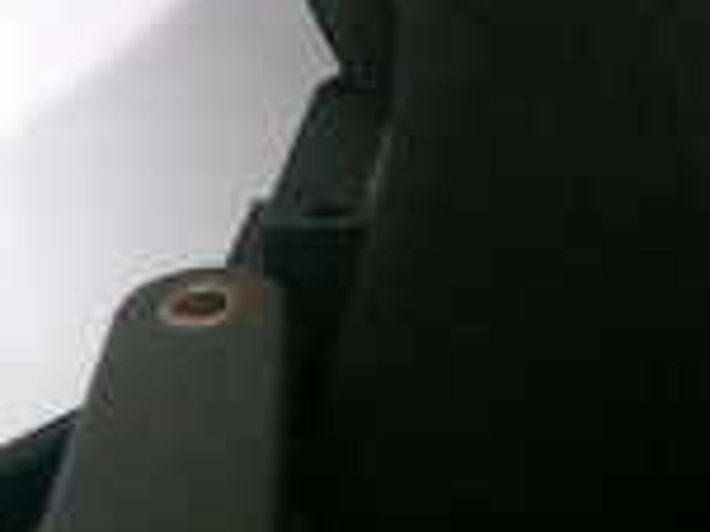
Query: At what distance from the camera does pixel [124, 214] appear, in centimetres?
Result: Around 16.1cm.
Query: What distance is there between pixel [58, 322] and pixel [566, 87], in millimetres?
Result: Around 106mm.
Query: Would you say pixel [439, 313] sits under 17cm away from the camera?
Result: Yes.
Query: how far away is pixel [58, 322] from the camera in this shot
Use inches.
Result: Around 6.2in.
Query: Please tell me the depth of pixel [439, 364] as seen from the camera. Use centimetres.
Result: Around 7.2cm.
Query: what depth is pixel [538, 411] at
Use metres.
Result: Around 0.070m.
